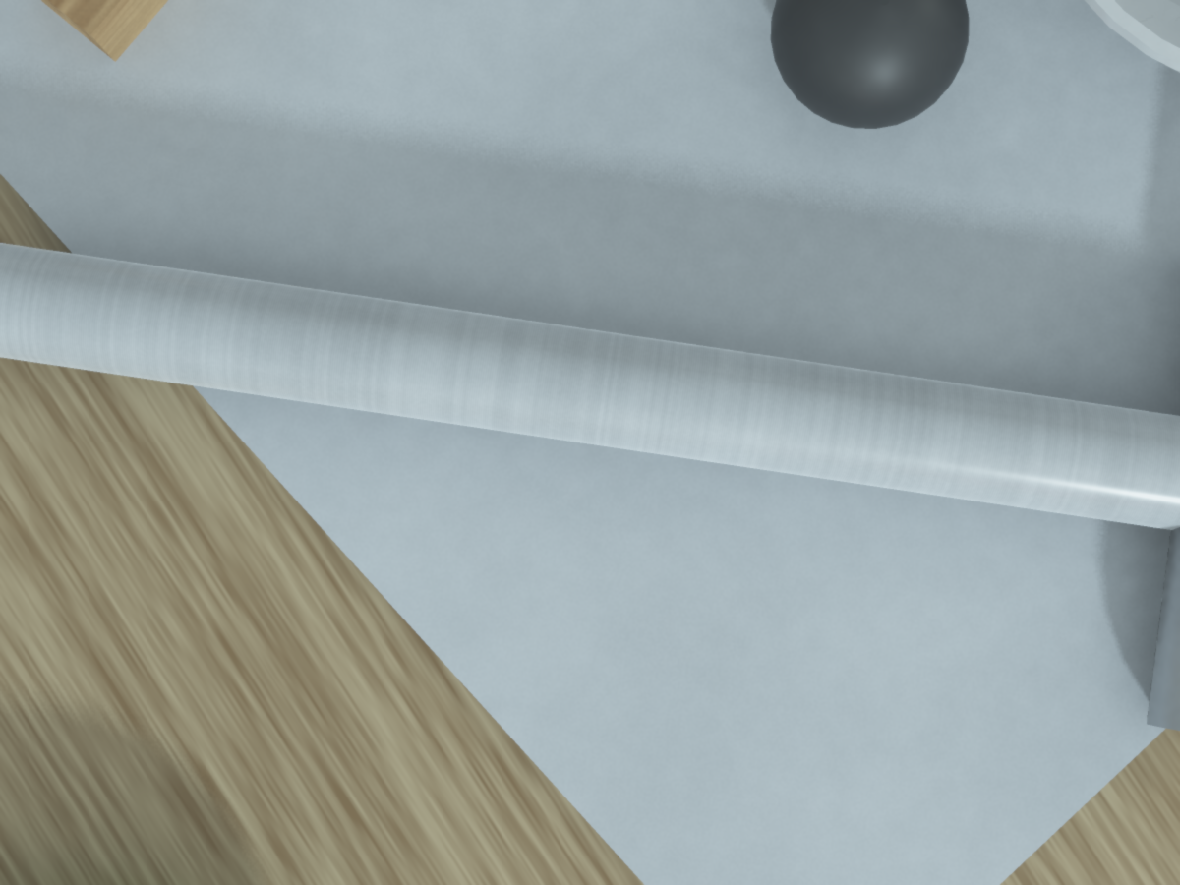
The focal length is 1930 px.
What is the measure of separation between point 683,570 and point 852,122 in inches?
4.15

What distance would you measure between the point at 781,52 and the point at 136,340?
152 millimetres

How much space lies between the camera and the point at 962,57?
0.41 m

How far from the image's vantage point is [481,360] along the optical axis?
0.41 m

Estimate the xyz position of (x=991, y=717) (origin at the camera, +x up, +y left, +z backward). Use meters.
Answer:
(-0.061, -0.090, -0.431)

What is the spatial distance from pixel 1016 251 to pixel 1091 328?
0.080 ft

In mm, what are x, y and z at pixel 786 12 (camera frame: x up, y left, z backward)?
(92, -42, -411)

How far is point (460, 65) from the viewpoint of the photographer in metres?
0.44

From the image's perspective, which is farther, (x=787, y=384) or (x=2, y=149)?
(x=2, y=149)

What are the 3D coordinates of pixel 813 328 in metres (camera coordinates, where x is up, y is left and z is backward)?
(0.026, -0.051, -0.438)

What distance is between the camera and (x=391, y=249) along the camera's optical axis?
17.29 inches

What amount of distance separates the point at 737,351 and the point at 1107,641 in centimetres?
10.6

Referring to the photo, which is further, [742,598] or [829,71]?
[742,598]

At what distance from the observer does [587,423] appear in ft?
1.36

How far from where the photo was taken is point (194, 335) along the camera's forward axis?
41.2cm

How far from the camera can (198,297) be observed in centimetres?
41.4

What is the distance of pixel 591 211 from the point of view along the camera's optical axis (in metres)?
0.44

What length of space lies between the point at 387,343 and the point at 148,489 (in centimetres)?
7.0

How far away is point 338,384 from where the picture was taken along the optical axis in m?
0.41

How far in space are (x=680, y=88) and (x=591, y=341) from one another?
0.222 ft
